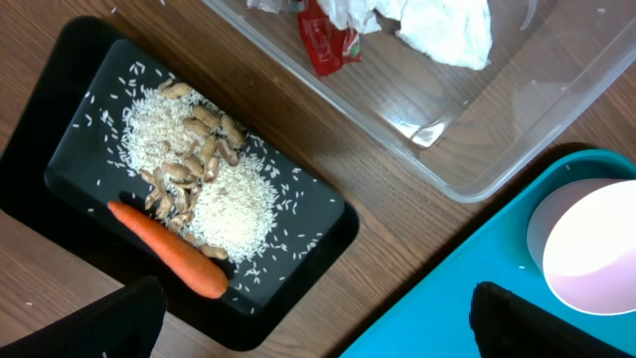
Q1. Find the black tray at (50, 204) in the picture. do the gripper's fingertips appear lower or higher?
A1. The gripper's fingertips are lower in the picture.

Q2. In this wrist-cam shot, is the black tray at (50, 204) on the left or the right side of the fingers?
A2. My answer: left.

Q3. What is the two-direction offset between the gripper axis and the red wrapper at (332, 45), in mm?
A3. Go 10 millimetres right and 57 millimetres up.

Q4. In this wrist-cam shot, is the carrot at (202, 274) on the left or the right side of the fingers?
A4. My answer: left.

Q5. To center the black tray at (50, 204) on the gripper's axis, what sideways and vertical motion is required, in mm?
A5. Go 251 millimetres left and 80 millimetres down.

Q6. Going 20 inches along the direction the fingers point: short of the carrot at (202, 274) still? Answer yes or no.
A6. no

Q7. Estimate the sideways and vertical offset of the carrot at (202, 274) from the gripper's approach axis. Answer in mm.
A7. Move 110 millimetres left and 142 millimetres down.

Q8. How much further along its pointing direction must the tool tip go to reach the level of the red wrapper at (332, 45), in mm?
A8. Close to 179 millimetres.

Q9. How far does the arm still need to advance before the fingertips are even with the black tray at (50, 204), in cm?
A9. About 18.6 centimetres along the axis.

